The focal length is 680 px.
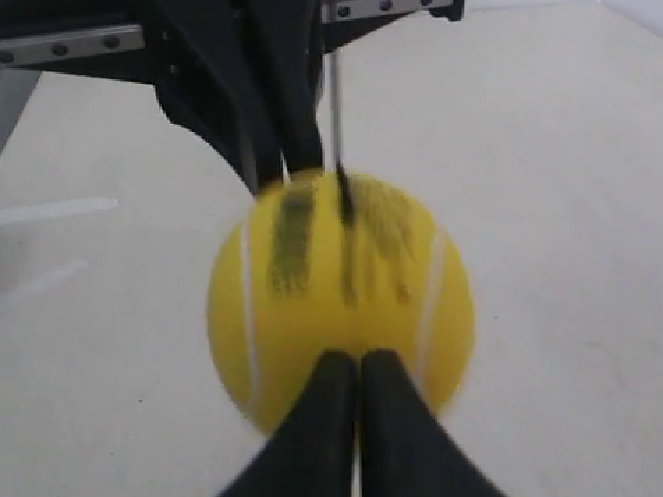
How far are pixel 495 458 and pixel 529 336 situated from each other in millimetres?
87

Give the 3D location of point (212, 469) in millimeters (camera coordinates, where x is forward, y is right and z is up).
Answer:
(325, -54, -101)

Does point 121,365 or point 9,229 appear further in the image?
point 9,229

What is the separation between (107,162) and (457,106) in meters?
0.315

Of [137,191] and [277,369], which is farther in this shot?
[137,191]

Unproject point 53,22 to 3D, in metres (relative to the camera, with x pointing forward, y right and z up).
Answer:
(0.209, -0.083, 0.068)

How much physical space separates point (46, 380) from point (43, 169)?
0.826ft

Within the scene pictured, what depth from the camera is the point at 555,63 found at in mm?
719

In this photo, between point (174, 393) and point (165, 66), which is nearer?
point (165, 66)

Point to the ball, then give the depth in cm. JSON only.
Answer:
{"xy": [344, 279], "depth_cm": 11.8}

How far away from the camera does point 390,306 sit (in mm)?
119

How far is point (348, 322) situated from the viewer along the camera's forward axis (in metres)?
0.118

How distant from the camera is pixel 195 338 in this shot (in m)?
0.398

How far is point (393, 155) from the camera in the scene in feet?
1.840

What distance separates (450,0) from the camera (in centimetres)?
23.5

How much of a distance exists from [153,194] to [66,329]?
0.496 feet

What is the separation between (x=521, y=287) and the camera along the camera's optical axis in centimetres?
41.5

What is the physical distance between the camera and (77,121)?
25.55 inches
